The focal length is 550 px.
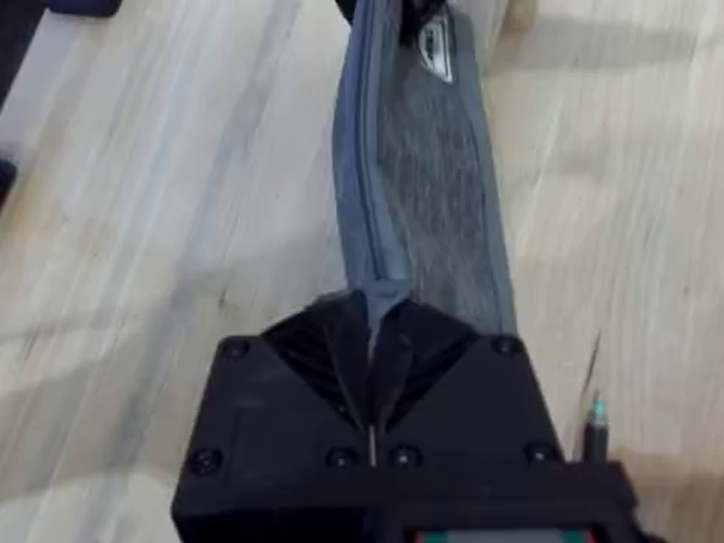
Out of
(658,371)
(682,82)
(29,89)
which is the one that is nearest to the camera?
(658,371)

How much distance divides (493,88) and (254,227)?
166 millimetres

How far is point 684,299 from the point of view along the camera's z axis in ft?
0.886

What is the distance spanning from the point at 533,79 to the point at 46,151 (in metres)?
0.342

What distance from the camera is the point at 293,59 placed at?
0.364 metres

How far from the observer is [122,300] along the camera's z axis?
356 mm

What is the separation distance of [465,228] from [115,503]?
10.10 inches

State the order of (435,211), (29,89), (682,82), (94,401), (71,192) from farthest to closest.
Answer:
(29,89), (71,192), (94,401), (682,82), (435,211)

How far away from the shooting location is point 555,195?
298mm

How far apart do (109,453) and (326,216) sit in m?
0.193

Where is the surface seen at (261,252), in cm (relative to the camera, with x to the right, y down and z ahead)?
(-6.1, -1.2, 33.8)

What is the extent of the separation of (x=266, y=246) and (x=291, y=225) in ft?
0.067

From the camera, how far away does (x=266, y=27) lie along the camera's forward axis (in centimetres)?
37.6

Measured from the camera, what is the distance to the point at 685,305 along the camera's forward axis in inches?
10.59

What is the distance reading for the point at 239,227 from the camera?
34.6cm

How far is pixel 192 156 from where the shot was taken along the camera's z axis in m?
0.368

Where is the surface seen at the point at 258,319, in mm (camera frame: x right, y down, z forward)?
(-61, 28, 328)

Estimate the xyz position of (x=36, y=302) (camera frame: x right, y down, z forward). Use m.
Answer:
(-0.219, 0.021, 0.374)

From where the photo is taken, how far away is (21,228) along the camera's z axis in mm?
393

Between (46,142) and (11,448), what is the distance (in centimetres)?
21.4

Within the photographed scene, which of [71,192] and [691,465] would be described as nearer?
[691,465]

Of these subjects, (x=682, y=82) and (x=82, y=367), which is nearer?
(x=682, y=82)

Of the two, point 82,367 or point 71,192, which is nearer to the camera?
point 82,367
